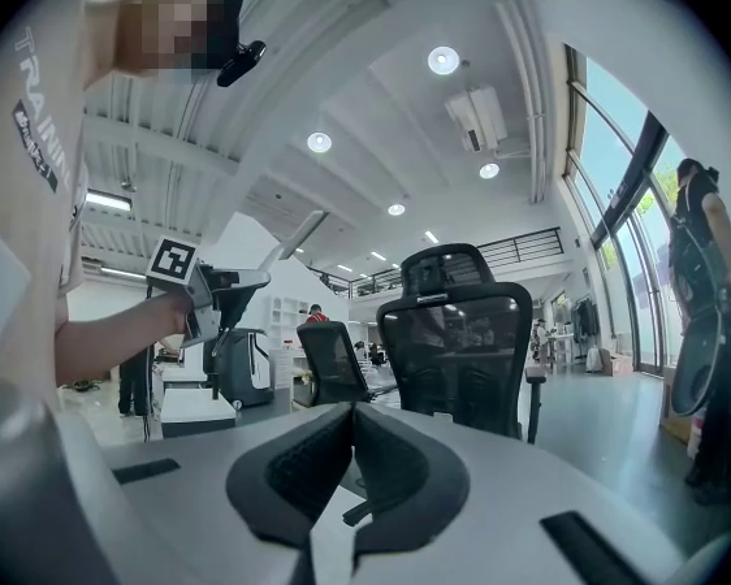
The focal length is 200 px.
From this vantage point, how far off is the office chair @ (457, 350)?
0.57 meters

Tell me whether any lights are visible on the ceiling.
Yes, there are several lights on the ceiling.

Say which is nearer to the lens: pixel (459, 273) or pixel (401, 206).
Pixel (459, 273)

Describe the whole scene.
A wide-angle view from a gripper shows a bright, high-ceilinged room with black mesh-backed chairs in the middle. On the left, a person holds a device with a black-and-white square marker on it, and on the right, a person in dark clothes stands near tall windows. A railing runs along an upper level in the background.

What's the camera depth reading for pixel (510, 254)?
4.64 meters

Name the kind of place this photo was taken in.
A large, open indoor workspace

